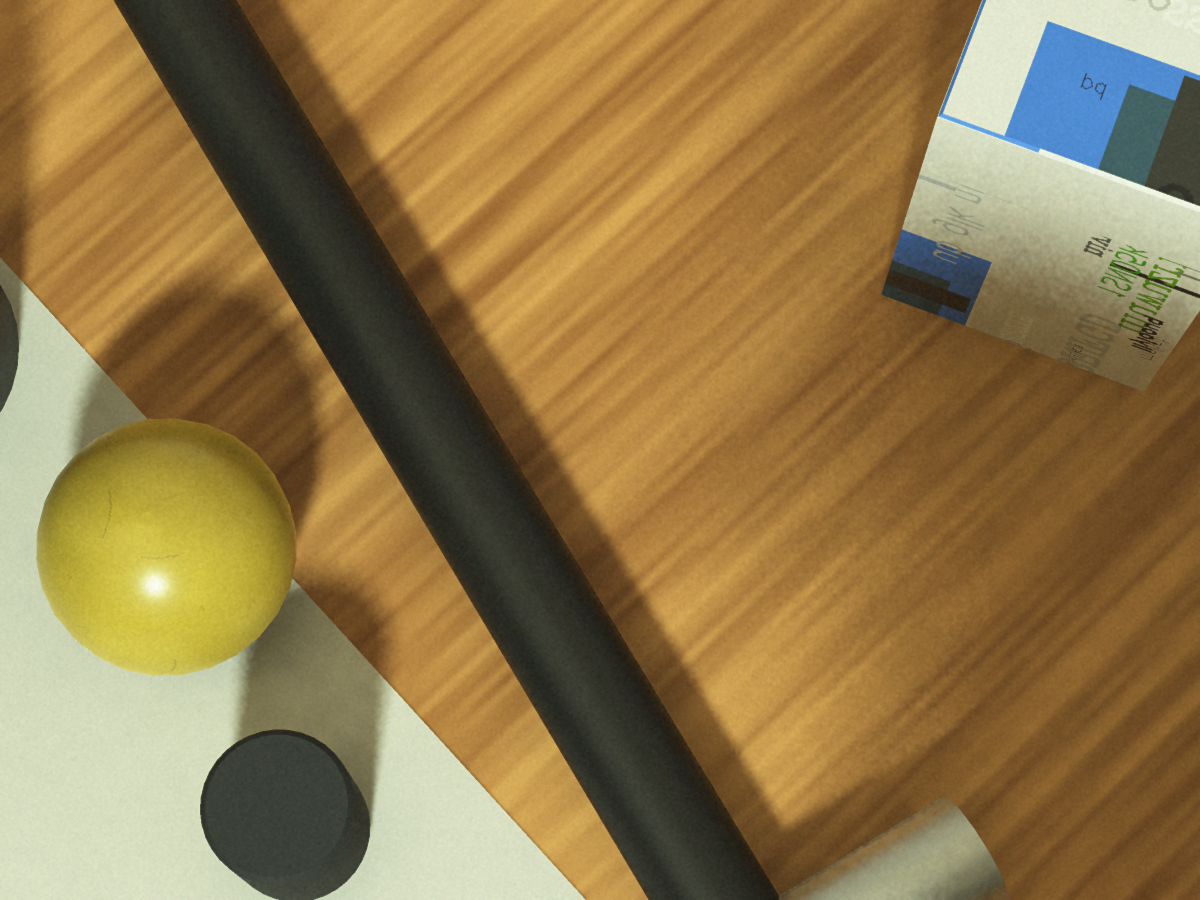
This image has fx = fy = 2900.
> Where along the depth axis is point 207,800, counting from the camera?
610 millimeters
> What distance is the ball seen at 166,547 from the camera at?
611 millimeters
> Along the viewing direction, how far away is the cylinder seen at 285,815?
609 millimeters
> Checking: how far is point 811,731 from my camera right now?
658 millimeters
